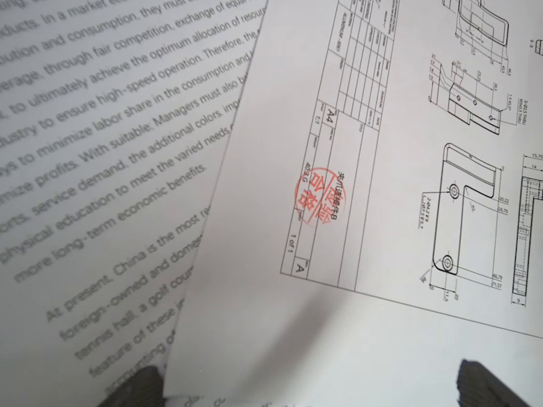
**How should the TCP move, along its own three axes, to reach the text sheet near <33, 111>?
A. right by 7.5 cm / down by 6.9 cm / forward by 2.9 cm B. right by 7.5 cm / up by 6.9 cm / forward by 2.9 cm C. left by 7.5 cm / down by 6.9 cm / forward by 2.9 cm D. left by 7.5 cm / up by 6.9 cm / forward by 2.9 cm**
D

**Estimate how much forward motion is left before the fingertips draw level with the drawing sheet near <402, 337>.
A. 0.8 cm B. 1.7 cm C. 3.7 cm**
C

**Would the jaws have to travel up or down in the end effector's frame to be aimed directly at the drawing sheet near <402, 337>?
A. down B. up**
A

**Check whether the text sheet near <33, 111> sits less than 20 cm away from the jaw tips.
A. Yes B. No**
A

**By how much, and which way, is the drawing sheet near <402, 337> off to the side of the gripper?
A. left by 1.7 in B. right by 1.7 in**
B

